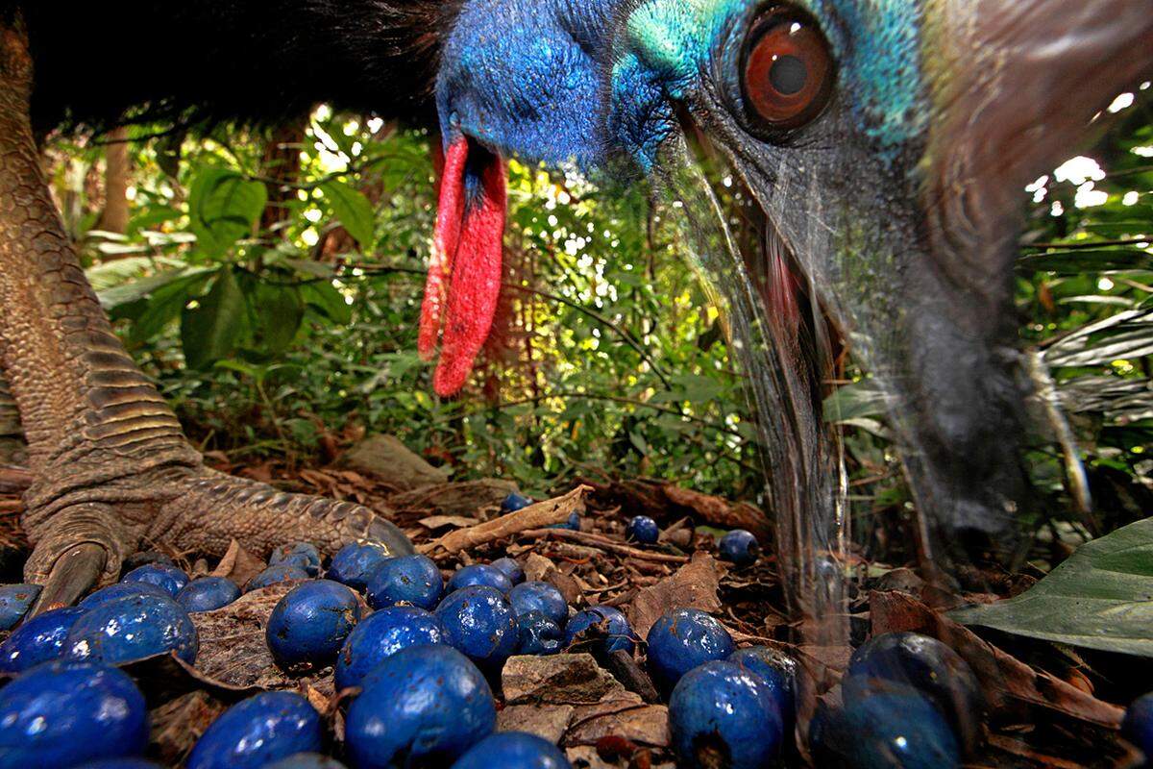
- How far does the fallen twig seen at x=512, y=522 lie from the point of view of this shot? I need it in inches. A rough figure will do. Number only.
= 14
